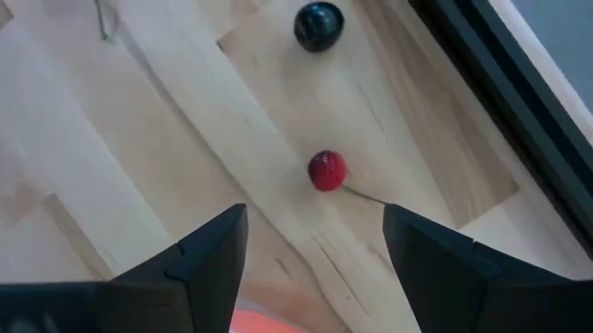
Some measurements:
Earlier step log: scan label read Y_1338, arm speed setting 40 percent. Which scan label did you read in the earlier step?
The scan label I read was Y_1338.
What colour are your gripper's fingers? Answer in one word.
Black
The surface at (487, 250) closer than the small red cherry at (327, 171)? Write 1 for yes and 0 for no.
1
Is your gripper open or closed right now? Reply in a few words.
It is open.
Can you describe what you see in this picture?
My two gripper fingers are above a light wooden surface with a small red cherry-like item on a stem, a dark round item, and a dark-edged object at the upper right.
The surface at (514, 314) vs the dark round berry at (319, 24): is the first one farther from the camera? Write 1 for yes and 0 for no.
0
